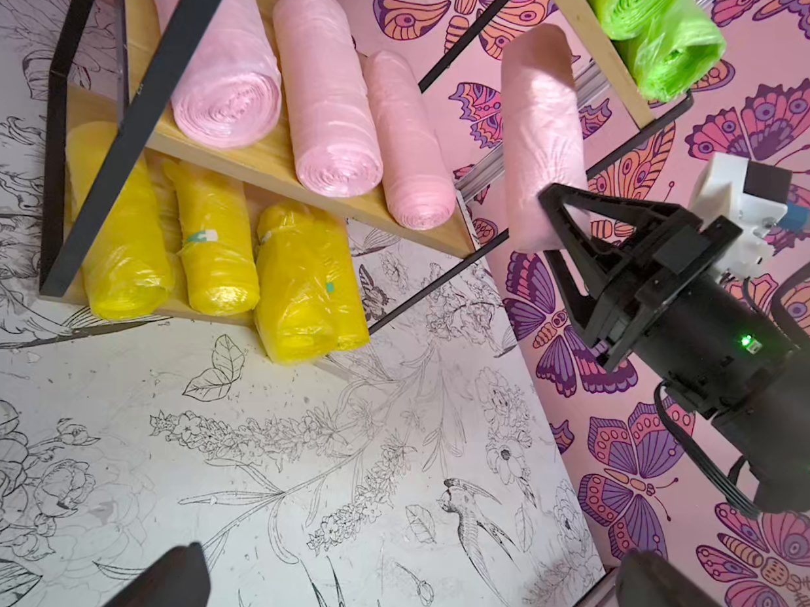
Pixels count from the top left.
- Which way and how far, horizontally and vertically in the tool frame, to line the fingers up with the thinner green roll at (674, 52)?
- Right 171 millimetres, up 107 millimetres.
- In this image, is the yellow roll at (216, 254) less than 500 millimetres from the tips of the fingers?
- Yes.
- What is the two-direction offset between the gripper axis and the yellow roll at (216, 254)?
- Left 161 millimetres, down 26 millimetres.
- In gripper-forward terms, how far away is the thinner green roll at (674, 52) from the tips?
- Roughly 272 millimetres.
